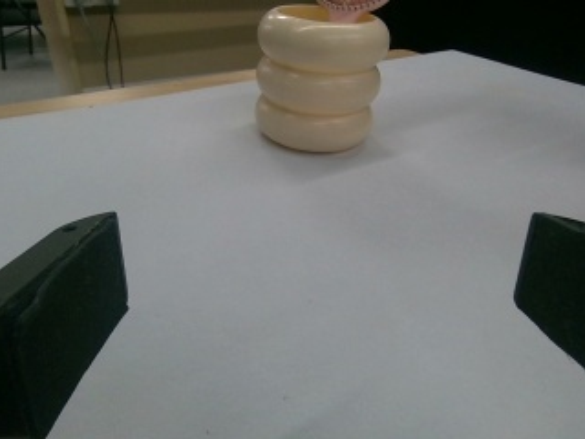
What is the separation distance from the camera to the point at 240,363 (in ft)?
0.559

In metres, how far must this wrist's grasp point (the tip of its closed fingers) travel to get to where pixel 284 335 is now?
0.089

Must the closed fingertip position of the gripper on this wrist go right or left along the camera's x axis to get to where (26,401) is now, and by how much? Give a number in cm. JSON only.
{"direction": "left", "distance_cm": 4.5}

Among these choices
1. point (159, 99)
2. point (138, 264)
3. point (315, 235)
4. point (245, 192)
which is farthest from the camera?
point (159, 99)

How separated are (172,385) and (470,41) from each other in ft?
3.164

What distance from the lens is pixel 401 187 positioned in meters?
0.304

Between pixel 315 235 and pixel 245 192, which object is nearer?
pixel 315 235

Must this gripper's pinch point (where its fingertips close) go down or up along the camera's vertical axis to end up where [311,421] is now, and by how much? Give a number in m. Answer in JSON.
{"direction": "down", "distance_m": 0.076}

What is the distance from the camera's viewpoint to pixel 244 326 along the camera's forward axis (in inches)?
7.35

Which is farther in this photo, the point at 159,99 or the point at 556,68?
the point at 556,68

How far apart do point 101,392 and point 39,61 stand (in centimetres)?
335.8

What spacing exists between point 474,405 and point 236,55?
169.2 cm

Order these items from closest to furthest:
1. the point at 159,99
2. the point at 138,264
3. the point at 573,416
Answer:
the point at 573,416 → the point at 138,264 → the point at 159,99

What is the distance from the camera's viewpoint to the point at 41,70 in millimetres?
2594

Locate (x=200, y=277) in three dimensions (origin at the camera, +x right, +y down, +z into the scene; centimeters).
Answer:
(-4.9, 3.1, 21.0)

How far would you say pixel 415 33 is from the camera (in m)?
1.063

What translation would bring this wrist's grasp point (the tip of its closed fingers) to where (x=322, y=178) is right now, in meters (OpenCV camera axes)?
(0.017, -0.033, 0.192)

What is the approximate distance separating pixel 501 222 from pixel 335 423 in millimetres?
193

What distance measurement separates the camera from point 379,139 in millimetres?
372

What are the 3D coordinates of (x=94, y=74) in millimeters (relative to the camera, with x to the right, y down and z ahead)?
(-720, -528, 1406)

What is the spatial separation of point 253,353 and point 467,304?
0.115m

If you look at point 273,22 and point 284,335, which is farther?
point 273,22

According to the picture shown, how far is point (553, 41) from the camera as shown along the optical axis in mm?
722

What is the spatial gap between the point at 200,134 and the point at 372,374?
0.256 m

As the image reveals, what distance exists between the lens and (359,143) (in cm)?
36.0

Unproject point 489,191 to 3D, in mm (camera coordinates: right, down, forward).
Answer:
(151, -22, 309)

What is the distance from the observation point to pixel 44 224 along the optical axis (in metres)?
0.234
